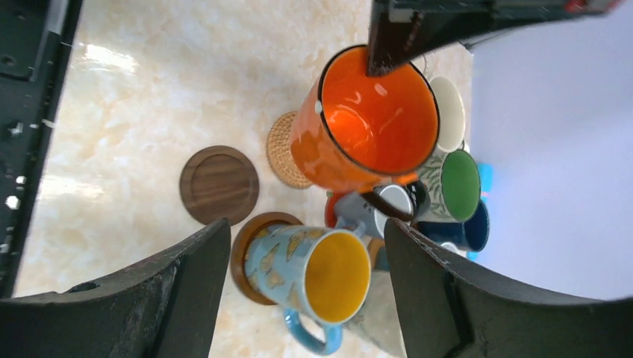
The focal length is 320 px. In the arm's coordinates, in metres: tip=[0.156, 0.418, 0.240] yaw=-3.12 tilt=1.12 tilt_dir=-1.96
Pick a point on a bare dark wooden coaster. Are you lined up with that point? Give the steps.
Bare dark wooden coaster: pixel (219, 183)
Where the gripper would land, going straight down: (166, 218)
Gap right in the picture ≈ 0.051 m
Gap up in the picture ≈ 0.038 m
Picture right, in the arm's axes = (cos(yaw), sin(yaw)) = (cos(-3.12), sin(-3.12)) = (-1.000, -0.022)
Picture up, in the arm's axes = (-sin(yaw), cos(yaw)) = (0.022, -1.000)
Move = gap right × picture right + gap up × picture up = 0.051 × (-1.000, -0.022) + 0.038 × (0.022, -1.000) = (-0.050, -0.039) m
Target = tip + move = (0.156, 0.418) + (-0.050, -0.039) = (0.106, 0.379) m
Distance to move = √((-0.050)² + (-0.039)²) = 0.063 m
Lined up (within 0.02 m)? 0.063 ≥ 0.02, so no
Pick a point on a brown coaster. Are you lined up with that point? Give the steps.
Brown coaster: pixel (246, 243)
Where the gripper would land, going straight down: (166, 218)
Gap right in the picture ≈ 0.082 m
Gap up in the picture ≈ -0.028 m
Picture right, in the arm's axes = (cos(yaw), sin(yaw)) = (cos(-3.12), sin(-3.12)) = (-1.000, -0.022)
Picture up, in the arm's axes = (-sin(yaw), cos(yaw)) = (0.022, -1.000)
Move = gap right × picture right + gap up × picture up = 0.082 × (-1.000, -0.022) + (-0.028) × (0.022, -1.000) = (-0.083, 0.026) m
Target = tip + move = (0.156, 0.418) + (-0.083, 0.026) = (0.073, 0.444) m
Distance to move = √((-0.083)² + 0.026²) = 0.087 m
Lined up (within 0.02 m)? 0.087 ≥ 0.02, so no
